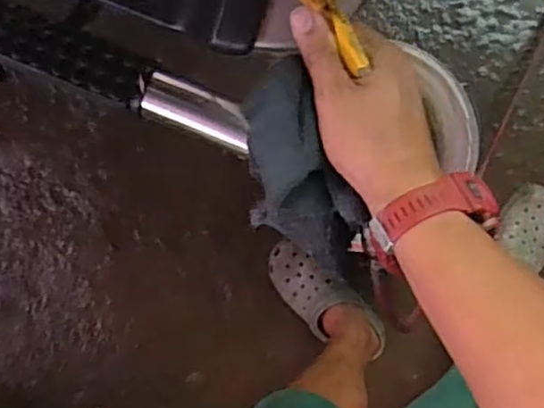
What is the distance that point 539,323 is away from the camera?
0.33m

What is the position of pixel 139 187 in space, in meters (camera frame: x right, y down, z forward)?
(-0.250, -0.031, 1.296)

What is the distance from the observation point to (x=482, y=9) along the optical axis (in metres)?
1.21

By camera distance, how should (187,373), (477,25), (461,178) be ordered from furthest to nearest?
(187,373)
(477,25)
(461,178)

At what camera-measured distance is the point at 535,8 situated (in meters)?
1.21

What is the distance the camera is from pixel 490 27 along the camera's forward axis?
121.8 centimetres

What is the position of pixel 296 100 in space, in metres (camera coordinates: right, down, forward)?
(0.016, -0.067, 0.439)

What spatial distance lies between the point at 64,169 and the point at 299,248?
0.47m

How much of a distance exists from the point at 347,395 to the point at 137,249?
1.805 feet

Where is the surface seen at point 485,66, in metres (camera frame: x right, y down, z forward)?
(0.387, -0.248, 1.221)

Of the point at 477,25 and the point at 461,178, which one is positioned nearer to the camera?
the point at 461,178

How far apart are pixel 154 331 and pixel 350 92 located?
1.01 metres

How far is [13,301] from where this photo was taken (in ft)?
4.43

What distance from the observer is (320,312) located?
4.126ft

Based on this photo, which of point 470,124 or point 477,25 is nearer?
point 470,124

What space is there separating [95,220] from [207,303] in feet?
0.89

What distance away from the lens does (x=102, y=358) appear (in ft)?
4.43

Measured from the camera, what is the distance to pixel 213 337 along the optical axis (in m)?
1.33

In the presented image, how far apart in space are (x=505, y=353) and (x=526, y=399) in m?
0.03

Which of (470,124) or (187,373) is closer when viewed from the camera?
(470,124)

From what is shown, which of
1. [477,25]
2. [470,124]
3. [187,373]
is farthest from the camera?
[187,373]

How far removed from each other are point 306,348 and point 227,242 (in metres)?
0.25

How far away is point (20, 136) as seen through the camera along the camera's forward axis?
130.0cm
